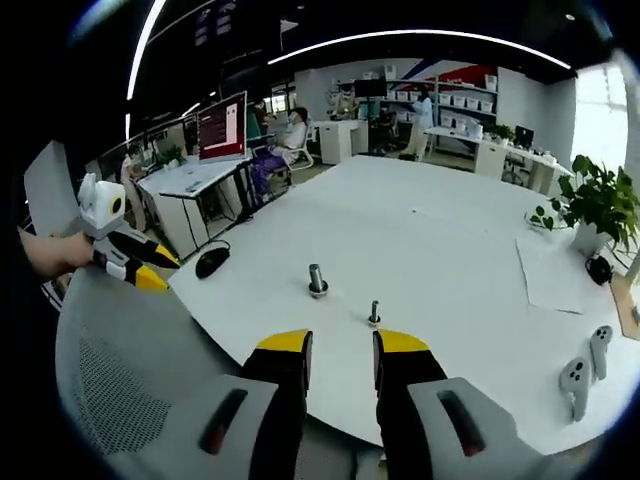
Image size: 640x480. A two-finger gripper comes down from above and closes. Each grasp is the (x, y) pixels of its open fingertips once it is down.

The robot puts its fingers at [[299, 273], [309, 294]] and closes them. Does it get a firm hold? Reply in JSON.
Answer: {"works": false, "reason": "slips"}

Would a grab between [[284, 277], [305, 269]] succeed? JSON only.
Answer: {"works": false, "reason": "misses"}

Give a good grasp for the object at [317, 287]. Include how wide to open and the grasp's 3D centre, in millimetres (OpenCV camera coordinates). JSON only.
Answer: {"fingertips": [[303, 286], [329, 273]], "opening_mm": 53, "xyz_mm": [-32, 73, 369]}

